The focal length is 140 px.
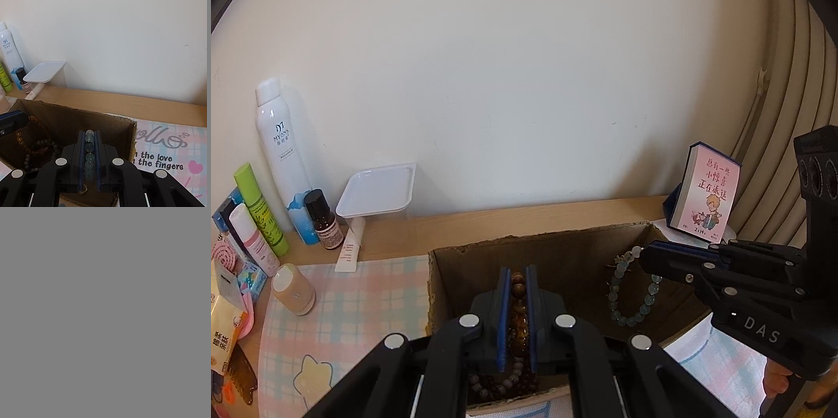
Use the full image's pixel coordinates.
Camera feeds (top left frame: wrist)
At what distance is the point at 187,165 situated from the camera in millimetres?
192

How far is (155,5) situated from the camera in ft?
0.648

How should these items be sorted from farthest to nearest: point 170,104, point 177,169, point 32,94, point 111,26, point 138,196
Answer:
point 32,94 > point 170,104 > point 111,26 > point 177,169 > point 138,196

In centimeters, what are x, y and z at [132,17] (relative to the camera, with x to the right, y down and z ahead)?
(5.9, -16.1, 23.1)

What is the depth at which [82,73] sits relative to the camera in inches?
13.62

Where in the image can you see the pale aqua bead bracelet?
[89, 152]

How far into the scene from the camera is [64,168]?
0.072 meters

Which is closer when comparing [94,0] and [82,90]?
[94,0]

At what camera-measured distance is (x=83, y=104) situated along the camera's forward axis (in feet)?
1.073

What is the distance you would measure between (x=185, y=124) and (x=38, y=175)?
0.280 meters

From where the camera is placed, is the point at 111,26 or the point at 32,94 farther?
the point at 32,94

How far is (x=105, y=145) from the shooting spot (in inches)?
3.92

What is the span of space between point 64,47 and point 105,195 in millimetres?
313

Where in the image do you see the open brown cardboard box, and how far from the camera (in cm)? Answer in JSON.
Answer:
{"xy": [65, 121], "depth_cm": 17.7}

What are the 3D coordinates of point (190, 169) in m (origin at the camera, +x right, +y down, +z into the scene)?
(0.149, 0.109, 0.185)

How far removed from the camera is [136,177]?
6.7 centimetres

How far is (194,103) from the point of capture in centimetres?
30.0

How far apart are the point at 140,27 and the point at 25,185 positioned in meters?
0.284

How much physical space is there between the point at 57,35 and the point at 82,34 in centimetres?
6.5
